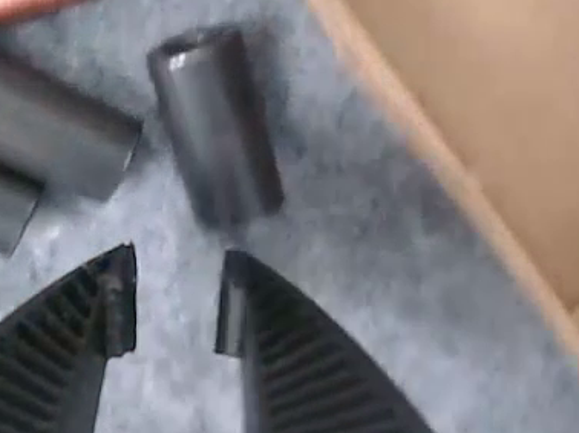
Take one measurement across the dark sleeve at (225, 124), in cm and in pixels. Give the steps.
Actual span ~ 1.8 cm
Edge pixels: (171, 141), (264, 113)
Span in pixels = sqrt((264 - 171)**2 + (141 - 113)**2) = 97 px
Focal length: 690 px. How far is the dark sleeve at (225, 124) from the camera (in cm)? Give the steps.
Distance from the camera = focal length * actual span / span in pixels = 690 * 1.8 / 97 = 12.8 cm
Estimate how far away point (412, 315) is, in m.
0.153
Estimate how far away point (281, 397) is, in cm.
9.2
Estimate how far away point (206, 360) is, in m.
0.155
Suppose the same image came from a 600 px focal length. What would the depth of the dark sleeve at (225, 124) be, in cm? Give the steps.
Distance from the camera = focal length * actual span / span in pixels = 600 * 1.8 / 97 = 11.1 cm
